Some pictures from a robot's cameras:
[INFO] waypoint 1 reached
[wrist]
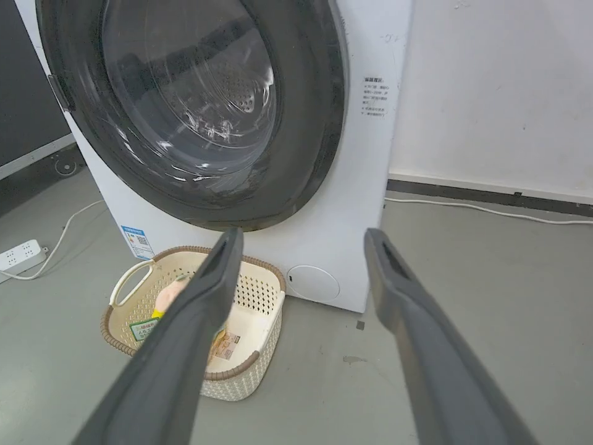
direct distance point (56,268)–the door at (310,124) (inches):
35
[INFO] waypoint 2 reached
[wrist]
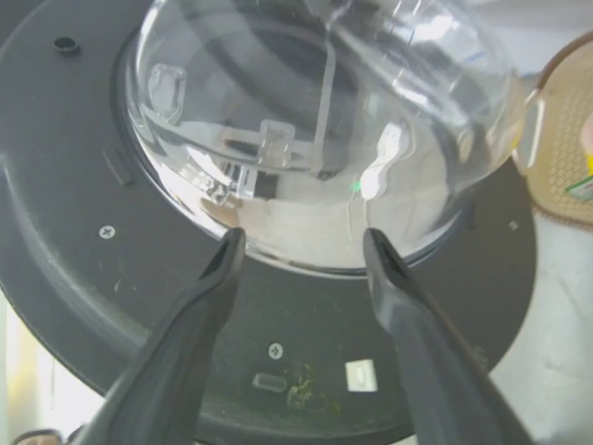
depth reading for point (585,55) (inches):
15
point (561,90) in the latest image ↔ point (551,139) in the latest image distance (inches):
3
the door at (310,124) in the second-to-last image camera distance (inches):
15
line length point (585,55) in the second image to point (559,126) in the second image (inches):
4
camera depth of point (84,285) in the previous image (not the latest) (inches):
31
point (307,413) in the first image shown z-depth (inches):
21
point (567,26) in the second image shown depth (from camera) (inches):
15
